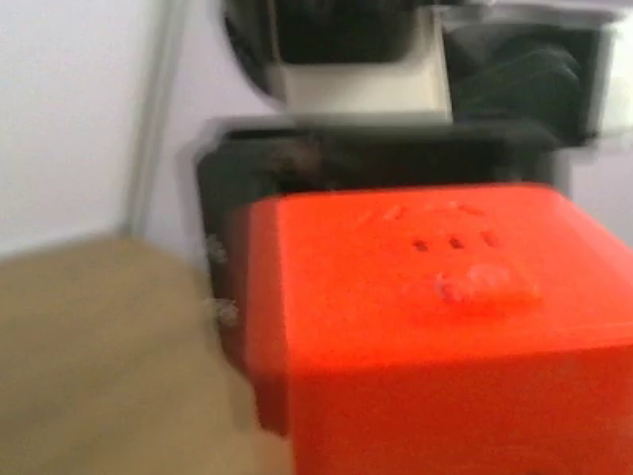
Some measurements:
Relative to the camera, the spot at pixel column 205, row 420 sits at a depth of 56.8 cm.
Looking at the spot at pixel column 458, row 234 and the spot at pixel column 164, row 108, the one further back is the spot at pixel column 164, row 108.
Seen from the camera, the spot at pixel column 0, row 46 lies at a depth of 69.8 cm.
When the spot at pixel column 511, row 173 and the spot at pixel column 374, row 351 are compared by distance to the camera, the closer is the spot at pixel column 374, row 351.
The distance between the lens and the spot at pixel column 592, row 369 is 7.3 cm.
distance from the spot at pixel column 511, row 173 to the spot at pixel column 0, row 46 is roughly 66.8 cm
